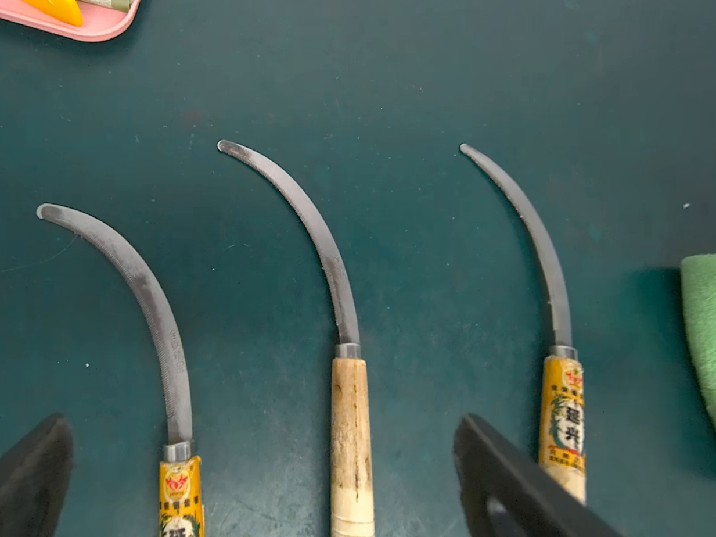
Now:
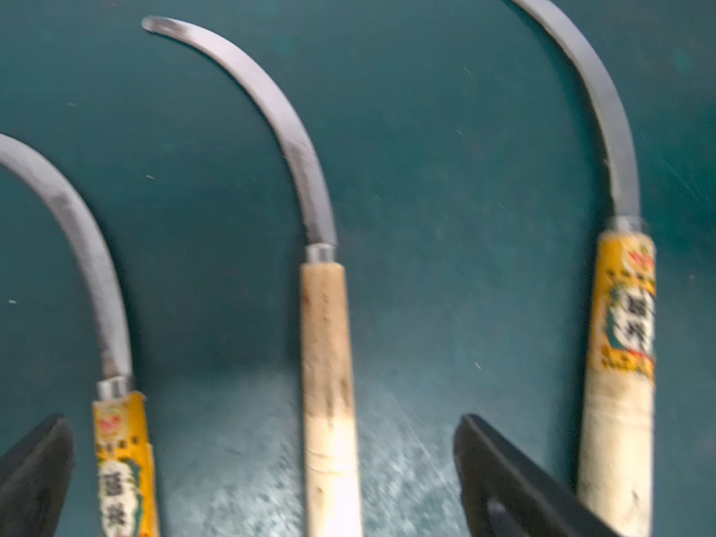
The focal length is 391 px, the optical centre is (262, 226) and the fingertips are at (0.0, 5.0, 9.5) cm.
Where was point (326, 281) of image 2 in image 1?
[355, 373]
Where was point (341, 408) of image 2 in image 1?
[364, 482]
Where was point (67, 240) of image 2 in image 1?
[144, 317]
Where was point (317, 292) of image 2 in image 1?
[348, 382]
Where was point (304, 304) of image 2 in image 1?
[337, 391]
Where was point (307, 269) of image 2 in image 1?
[340, 362]
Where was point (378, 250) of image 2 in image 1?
[388, 351]
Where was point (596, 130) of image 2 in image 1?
[541, 276]
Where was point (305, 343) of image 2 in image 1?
[336, 425]
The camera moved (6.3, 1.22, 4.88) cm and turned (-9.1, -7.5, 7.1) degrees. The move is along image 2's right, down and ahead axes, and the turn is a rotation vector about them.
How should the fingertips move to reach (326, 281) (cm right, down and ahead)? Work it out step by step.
Same point in image 1: (355, 373)
Lens distortion: small
With the camera's turn undone = (355, 373) rotated by (9.1, 7.5, -7.1) degrees = (420, 295)
Disparity in x = 420 - 326 = 94 px
Pixels from centre = 420 - 262 = 158 px
Depth = (focal length · move right - pixels from centre · move ahead) / disparity = (391 · 6.3 - 158 · 4.88) / 94 = (2463.3 - 771.04) / 94 = 1692.26 / 94 = 18.0 cm
Right of the camera = (x - centre x) · depth / focal length = (326 - 262) · 18.0 / 391 = 2.9 cm
Down from the camera = (y - centre y) · depth / focal length = (281 - 226) · 18.0 / 391 = 2.5 cm
From the fingertips = (right, down, depth) - fingertips = (2.9, 2.5, 18.0) - (0.0, 5.0, 9.5) = (2.9, -2.5, 8.5) cm
Would closing now pinch that exact spot? no
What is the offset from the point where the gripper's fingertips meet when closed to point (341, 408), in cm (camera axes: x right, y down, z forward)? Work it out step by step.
Same point in image 1: (364, 482)
Lens distortion: small
With the camera's turn undone = (364, 482) rotated by (9.1, 7.5, -7.1) degrees = (436, 394)
Disparity in x = 436 - 341 = 95 px
Pixels from centre = 436 - 262 = 174 px
Depth = (focal length · move right - pixels from centre · move ahead) / disparity = (391 · 6.3 - 174 · 4.88) / 95 = (2463.3 - 849.12) / 95 = 1614.18 / 95 = 17.0 cm
Right of the camera ≈ 3.4 cm
Down from the camera ≈ 7.4 cm
From the fingertips = (right, down, depth) - fingertips = (3.4, 7.4, 17.0) - (0.0, 5.0, 9.5) = (3.4, 2.4, 7.5) cm
Would closing now pinch that exact spot? no
